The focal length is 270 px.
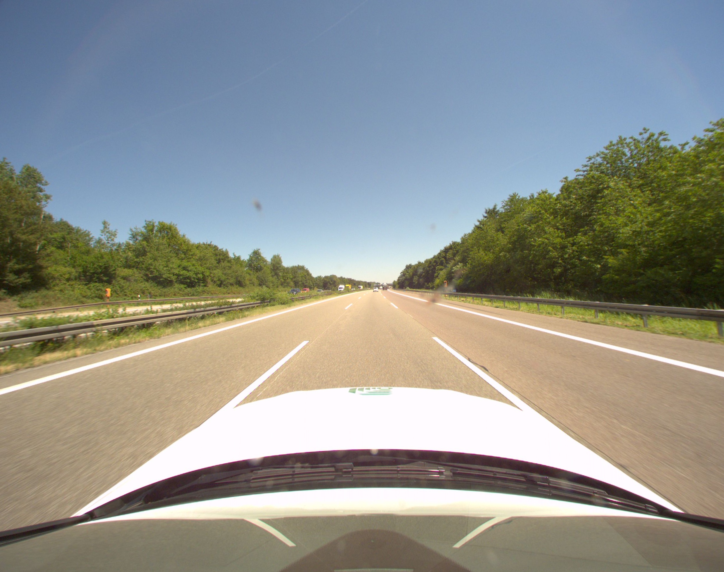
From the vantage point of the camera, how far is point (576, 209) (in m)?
20.9

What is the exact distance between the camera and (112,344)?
7663mm

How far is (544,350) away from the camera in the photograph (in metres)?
6.22

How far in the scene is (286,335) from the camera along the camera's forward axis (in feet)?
29.0

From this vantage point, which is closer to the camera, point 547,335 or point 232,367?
point 232,367

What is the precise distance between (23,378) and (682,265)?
21171 millimetres

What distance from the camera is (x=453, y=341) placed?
7379 millimetres

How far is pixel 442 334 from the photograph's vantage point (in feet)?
27.9

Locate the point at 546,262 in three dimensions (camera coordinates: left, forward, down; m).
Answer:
(-14.10, 21.25, -1.70)

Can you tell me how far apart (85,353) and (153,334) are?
2261mm

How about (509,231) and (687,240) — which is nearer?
(687,240)

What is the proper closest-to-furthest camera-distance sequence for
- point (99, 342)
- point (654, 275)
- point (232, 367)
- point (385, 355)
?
point (232, 367)
point (385, 355)
point (99, 342)
point (654, 275)

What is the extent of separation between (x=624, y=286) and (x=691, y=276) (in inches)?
104

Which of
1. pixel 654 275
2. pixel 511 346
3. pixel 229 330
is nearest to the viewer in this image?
pixel 511 346

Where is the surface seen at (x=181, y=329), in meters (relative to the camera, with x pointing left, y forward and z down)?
(6.91, 10.10, 1.66)

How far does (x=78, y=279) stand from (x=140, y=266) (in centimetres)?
864

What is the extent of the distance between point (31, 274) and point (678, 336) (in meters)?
45.1

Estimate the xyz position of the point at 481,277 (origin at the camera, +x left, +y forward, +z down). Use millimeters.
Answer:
(-15151, 35979, -925)

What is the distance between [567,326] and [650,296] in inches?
282

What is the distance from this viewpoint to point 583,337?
763 cm

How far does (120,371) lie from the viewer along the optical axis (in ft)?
17.1

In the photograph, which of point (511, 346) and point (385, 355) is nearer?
point (385, 355)

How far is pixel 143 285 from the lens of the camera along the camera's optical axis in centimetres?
3802
